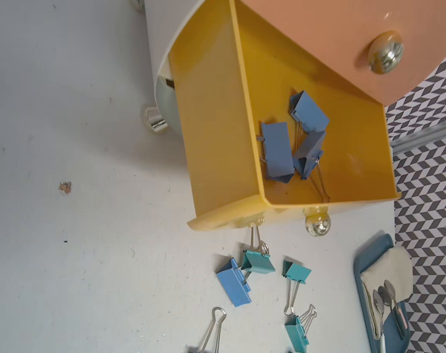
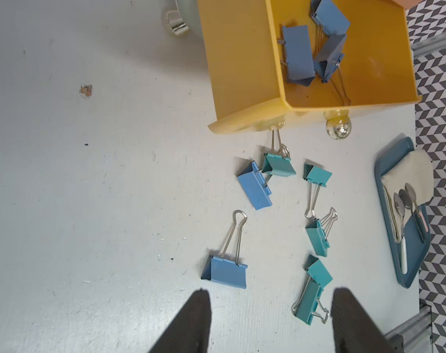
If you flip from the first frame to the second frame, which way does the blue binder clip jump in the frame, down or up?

up

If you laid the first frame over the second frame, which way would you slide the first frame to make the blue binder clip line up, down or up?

up

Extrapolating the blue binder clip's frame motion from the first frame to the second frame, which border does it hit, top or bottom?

top

